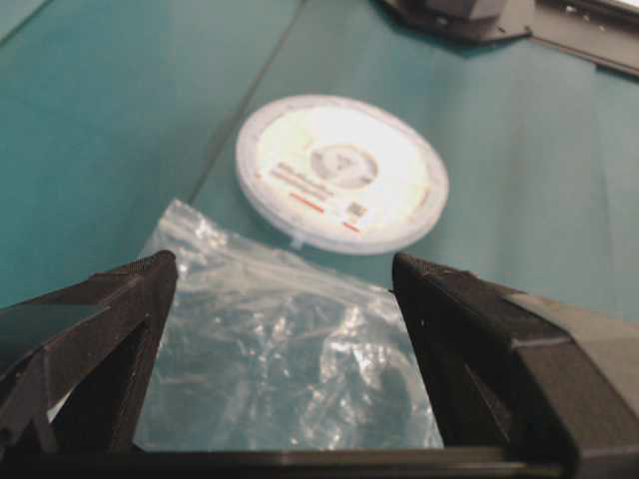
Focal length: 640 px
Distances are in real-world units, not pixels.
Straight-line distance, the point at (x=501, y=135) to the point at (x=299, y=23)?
roughly 242 mm

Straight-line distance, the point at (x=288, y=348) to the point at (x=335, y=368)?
roughly 34 mm

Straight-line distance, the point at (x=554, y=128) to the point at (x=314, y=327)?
roughly 359 mm

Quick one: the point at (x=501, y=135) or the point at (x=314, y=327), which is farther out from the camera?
the point at (x=501, y=135)

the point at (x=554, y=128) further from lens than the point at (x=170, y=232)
yes

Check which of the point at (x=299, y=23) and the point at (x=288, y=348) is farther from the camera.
the point at (x=299, y=23)

